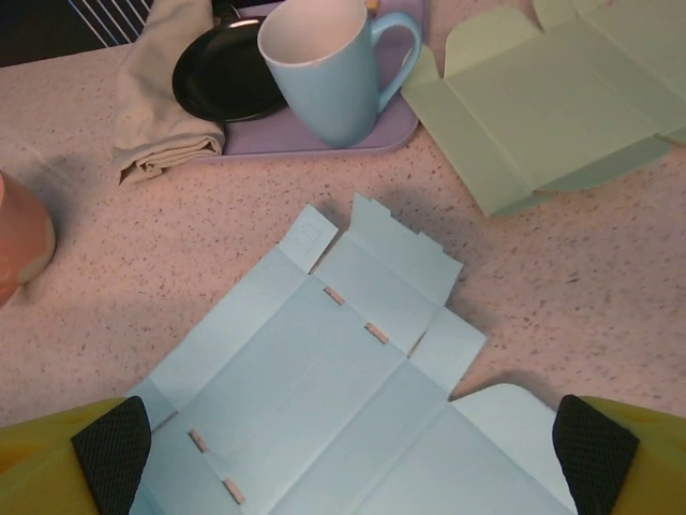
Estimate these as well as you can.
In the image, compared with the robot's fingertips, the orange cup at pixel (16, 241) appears higher.
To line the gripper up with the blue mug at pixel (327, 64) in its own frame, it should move 1.4 centimeters left and 6.6 centimeters up.
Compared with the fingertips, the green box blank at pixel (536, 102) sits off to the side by 15.5 centimeters right.
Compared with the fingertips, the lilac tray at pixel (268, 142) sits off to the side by 7.7 centimeters left.
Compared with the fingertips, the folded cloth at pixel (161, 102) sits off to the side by 19.3 centimeters left.
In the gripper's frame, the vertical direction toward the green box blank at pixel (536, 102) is up.
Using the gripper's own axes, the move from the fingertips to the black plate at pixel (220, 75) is 13.4 centimeters left, 5.4 centimeters up and 41.1 centimeters forward.
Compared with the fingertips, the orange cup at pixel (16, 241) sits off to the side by 29.3 centimeters left.
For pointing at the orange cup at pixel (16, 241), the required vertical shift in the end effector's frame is down.
